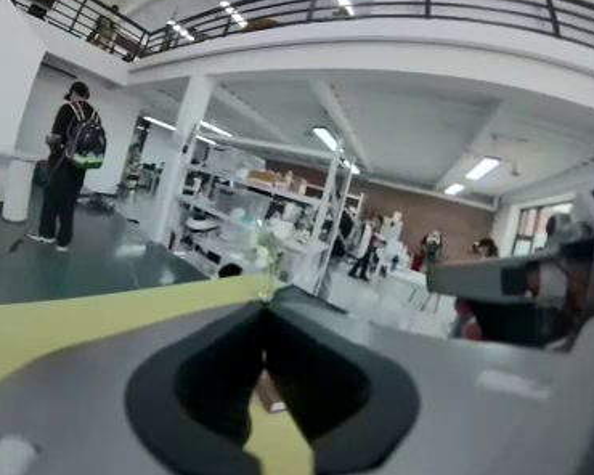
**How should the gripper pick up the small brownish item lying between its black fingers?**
Center the fingers around its sides and close them slowly so it isn't knocked away or squeezed too hard.

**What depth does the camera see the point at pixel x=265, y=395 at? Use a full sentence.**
Along the camera's viewing axis, the point at pixel x=265, y=395 is 0.46 m out.

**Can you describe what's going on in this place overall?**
This is a bright, open indoor space that looks like a workshop or lab, with cluttered white shelving and a railed upper level. Black gripper fingers reach over a grey and yellow surface in the foreground. Several people are around the room, including one on the left wearing dark clothes and a backpack.

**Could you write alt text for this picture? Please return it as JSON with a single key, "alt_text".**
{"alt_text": "Wide-angle view past black gripper fingers over a grey and yellow surface, with people and cluttered white shelves in a bright workshop-like room."}

